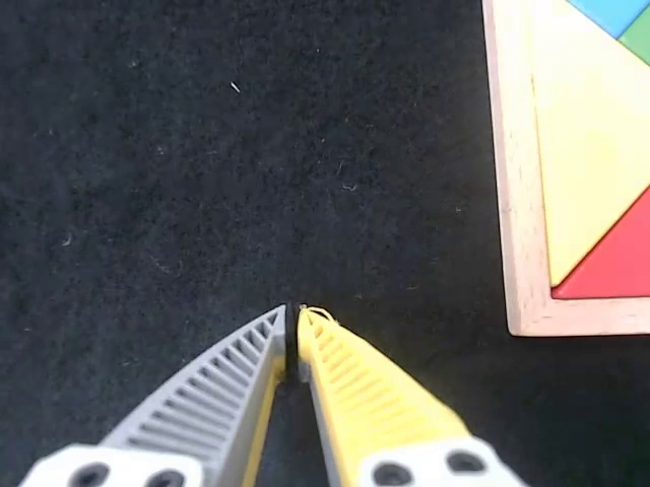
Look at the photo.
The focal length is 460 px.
- What's farther from the viewpoint: pixel <313, 282> or pixel <234, 376>?
- Pixel <313, 282>.
- Estimate the camera's range to pixel <237, 299>. Use centimeters. Roughly is fine.
- 14 cm.
- Depth to pixel <445, 209>, please. Use centimeters. Roughly is fine.
- 14 cm.
- how far away is pixel <545, 239> from pixel <237, 299>
Use centimeters. Roughly is fine.
- 9 cm.
- depth from camera for pixel <195, 80>
Use centimeters. Roughly is fine.
- 15 cm.
- Compute the depth of pixel <23, 311> in camera coordinates. Use centimeters. Roughly is fine.
- 14 cm.
- Looking at this photo, what's the depth of pixel <545, 239> in centimeters? Roughly is fine.
- 14 cm.
